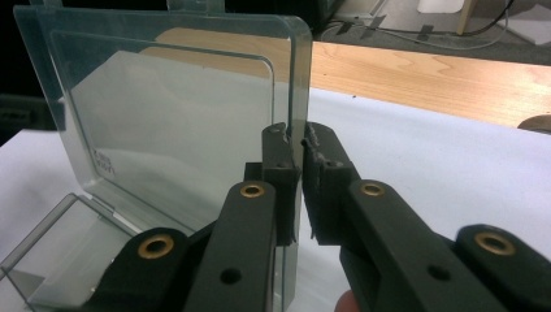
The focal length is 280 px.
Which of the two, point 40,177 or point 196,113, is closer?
point 196,113

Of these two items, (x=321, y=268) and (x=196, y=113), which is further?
(x=321, y=268)

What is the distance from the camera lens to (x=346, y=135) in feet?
0.790

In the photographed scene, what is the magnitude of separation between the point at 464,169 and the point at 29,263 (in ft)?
1.038

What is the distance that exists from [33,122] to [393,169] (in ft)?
0.899

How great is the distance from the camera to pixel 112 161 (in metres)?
0.218

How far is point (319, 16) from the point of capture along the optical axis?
4.746ft

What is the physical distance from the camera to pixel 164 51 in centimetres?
14.7

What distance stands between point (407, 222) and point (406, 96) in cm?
25.1

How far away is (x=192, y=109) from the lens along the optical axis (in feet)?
0.512

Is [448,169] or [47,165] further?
[47,165]

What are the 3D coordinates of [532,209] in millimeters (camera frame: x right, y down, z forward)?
(158, 33, 172)

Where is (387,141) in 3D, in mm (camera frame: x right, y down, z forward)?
(91, -12, 228)

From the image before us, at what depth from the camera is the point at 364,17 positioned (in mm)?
1609

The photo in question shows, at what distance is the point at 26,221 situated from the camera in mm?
278

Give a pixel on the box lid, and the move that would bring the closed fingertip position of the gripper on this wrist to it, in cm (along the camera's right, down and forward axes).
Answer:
(176,124), offset (-6.8, -2.5, 5.7)

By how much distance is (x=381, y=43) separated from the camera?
1435 millimetres

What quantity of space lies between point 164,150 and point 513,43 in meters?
1.564
